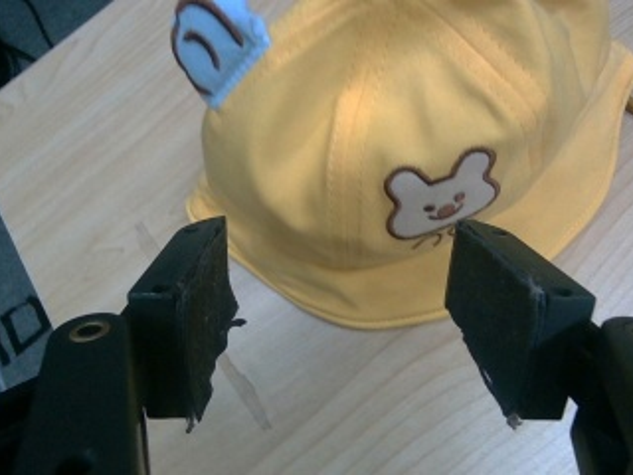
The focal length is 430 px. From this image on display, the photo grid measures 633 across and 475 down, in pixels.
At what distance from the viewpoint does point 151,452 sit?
0.755 feet

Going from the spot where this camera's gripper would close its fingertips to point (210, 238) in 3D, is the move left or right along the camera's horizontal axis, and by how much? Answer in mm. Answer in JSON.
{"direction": "left", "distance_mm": 29}

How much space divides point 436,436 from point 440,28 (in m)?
0.177

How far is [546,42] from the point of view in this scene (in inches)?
5.78

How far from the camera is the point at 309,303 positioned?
230 mm

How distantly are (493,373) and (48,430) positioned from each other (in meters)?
0.078

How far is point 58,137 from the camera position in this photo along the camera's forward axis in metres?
0.314

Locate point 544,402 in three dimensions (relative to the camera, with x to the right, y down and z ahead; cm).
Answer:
(4.1, 3.0, 7.8)

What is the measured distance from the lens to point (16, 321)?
1.002m

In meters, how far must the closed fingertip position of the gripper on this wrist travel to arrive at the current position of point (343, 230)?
0.058

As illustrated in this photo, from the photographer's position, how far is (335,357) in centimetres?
22.7

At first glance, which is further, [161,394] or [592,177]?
[592,177]

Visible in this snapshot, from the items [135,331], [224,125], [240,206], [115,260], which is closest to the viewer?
[135,331]

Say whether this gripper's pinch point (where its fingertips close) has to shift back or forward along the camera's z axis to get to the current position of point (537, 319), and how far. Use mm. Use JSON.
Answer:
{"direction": "back", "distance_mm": 40}

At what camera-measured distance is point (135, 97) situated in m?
0.311

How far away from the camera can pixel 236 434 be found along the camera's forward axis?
0.737 ft

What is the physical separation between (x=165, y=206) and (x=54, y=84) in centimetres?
16.0

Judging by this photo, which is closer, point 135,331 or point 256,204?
point 135,331

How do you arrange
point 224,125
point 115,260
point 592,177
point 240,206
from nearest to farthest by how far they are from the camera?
point 224,125 < point 240,206 < point 592,177 < point 115,260

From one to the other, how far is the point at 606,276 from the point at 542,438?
8.4 centimetres

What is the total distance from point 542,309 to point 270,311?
0.596 ft

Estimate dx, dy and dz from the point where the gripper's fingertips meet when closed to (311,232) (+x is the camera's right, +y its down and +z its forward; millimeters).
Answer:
(-8, -10, 61)

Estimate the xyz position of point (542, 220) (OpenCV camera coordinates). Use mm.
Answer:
(110, -8, 213)

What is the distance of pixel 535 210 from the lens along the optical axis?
0.210m

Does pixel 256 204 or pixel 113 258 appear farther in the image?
pixel 113 258

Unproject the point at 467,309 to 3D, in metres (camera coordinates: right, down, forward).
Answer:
(0.034, 0.016, 0.099)

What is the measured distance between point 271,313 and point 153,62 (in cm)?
21.5
